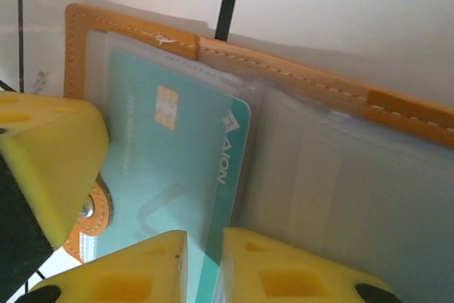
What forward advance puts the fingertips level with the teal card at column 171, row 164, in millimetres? 19
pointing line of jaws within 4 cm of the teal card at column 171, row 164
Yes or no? Yes.
